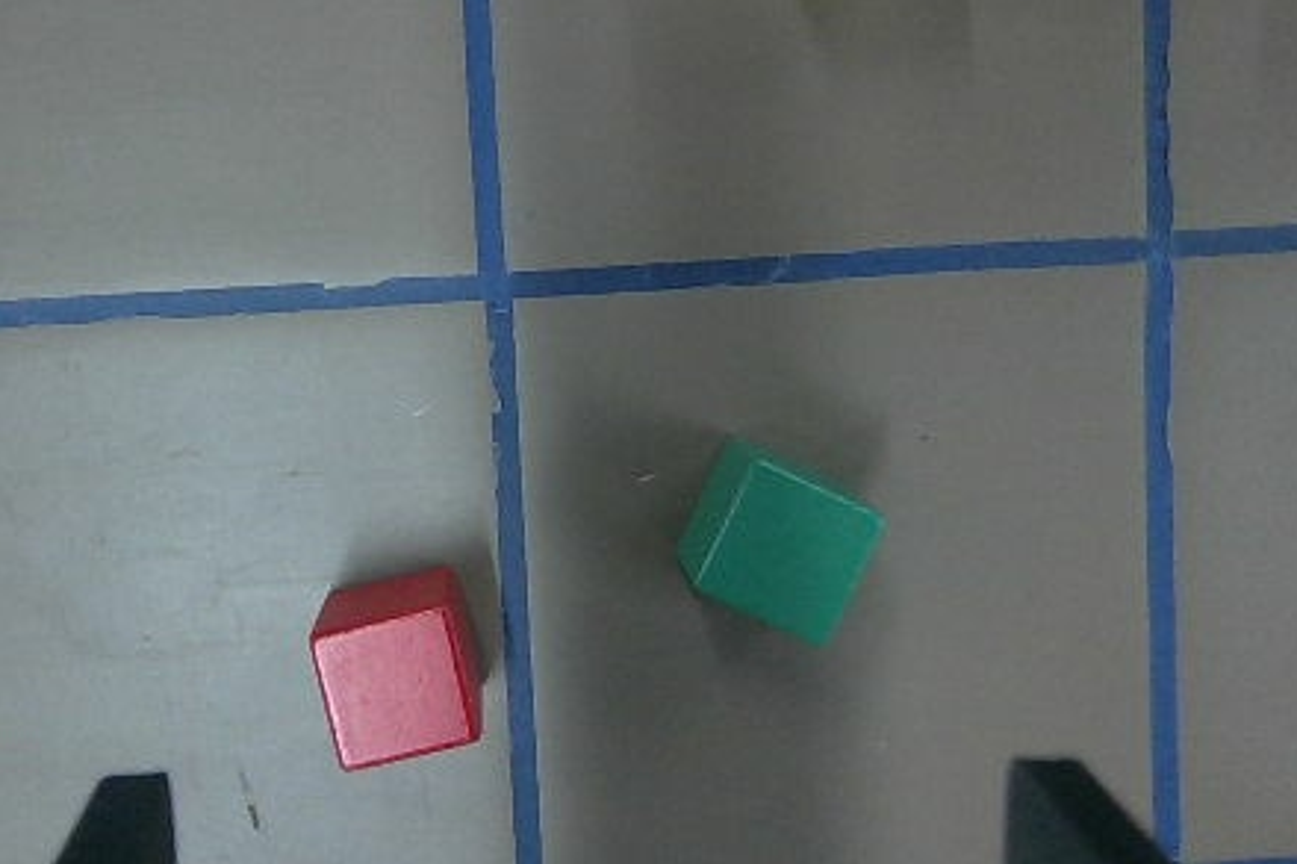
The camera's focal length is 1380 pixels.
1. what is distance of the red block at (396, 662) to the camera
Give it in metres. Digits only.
0.459
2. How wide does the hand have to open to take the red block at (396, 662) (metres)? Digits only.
0.052
